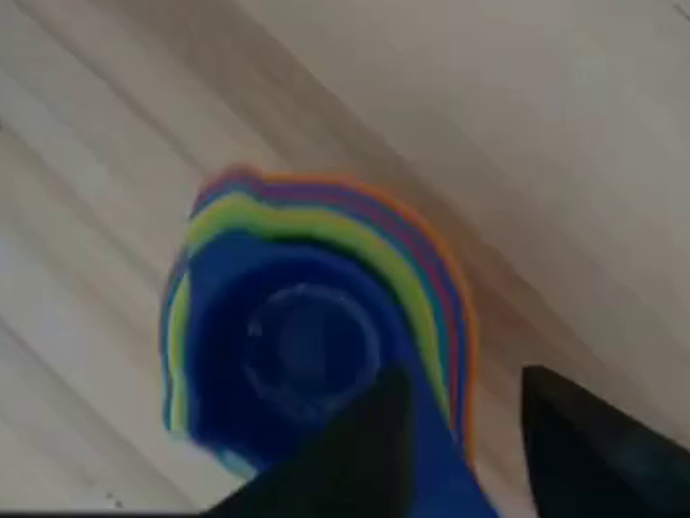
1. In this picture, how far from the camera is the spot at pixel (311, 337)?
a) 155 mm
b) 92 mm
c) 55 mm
a) 155 mm
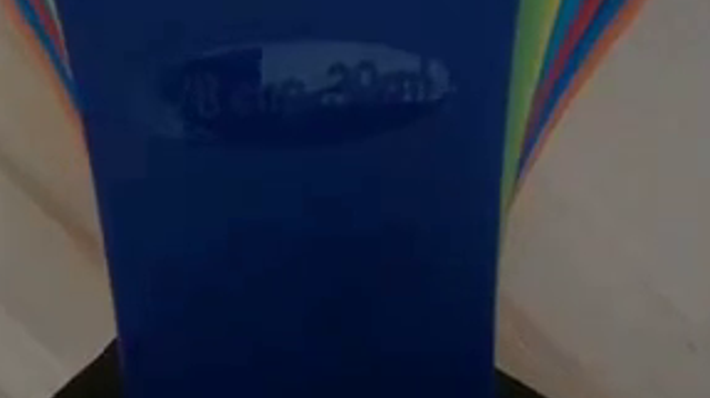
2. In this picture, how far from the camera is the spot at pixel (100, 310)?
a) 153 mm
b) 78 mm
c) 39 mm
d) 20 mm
a) 153 mm
